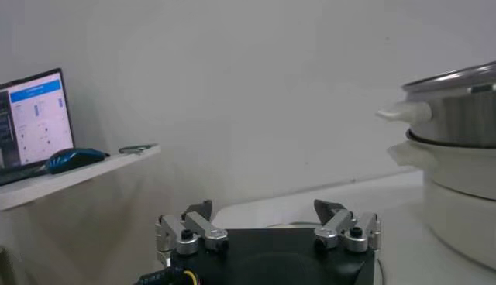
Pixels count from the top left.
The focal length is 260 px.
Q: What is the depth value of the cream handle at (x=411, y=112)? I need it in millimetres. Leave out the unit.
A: 313
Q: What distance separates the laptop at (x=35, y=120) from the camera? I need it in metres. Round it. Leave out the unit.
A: 0.69
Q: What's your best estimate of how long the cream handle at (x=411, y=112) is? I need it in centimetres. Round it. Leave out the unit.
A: 7
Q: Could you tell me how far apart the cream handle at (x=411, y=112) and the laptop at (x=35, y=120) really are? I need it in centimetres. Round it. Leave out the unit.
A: 87
